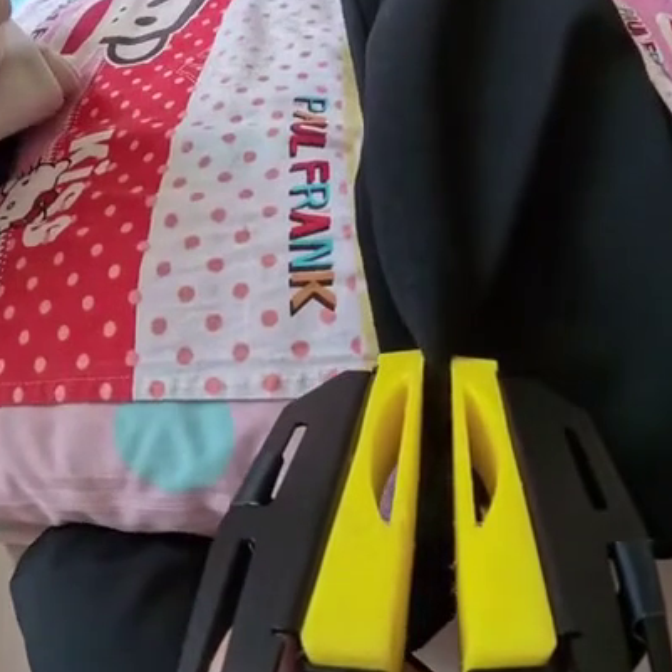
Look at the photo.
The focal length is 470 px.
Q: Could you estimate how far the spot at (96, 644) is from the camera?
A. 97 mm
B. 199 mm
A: B.
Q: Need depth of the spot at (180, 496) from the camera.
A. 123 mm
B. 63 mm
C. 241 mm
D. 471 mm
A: C.
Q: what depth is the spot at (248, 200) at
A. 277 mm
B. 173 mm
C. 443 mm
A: A.
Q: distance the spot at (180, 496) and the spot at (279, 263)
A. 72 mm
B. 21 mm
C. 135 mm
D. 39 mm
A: C.
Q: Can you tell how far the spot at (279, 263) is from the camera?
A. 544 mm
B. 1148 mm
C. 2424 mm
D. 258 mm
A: D.
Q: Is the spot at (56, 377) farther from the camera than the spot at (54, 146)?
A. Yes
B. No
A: B.
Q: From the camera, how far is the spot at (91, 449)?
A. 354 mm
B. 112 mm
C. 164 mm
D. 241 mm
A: D.
